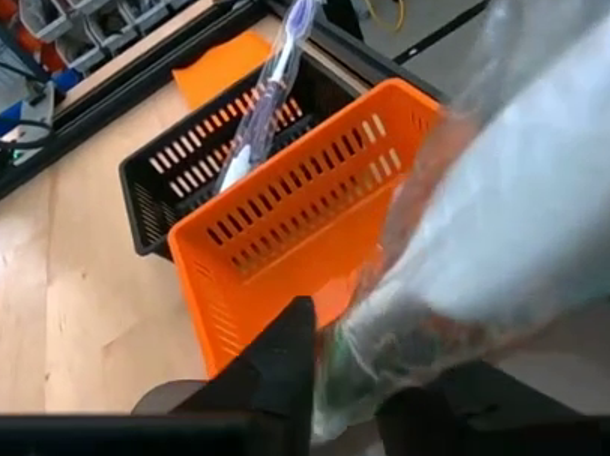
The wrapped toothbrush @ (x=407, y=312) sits 0.039 m from the gripper's fingertips.
